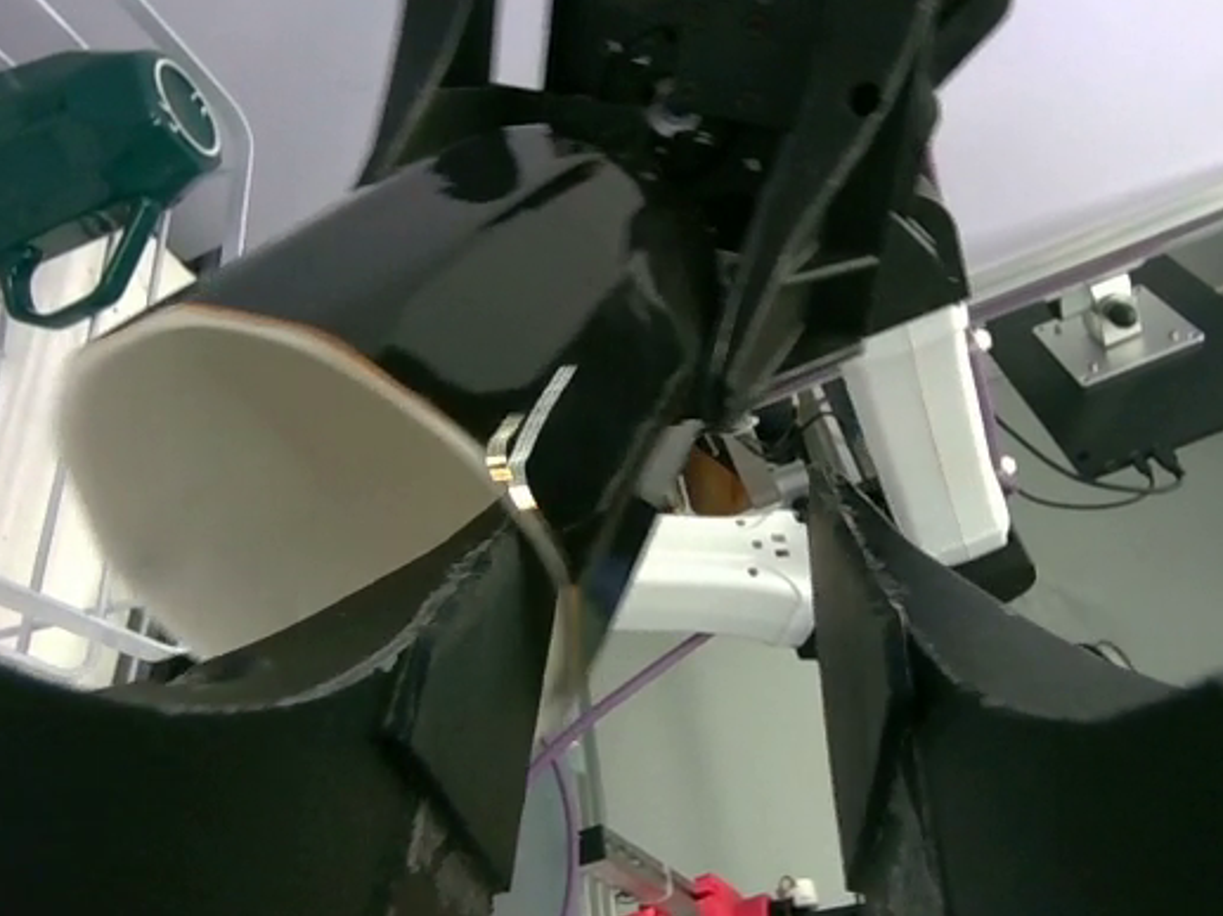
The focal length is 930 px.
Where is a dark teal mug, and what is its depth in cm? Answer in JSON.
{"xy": [76, 147], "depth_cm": 39.6}
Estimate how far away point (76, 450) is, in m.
0.125
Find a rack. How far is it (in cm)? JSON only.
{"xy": [5, 396], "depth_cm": 42.0}
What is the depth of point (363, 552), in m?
0.132
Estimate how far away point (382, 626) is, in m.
0.086
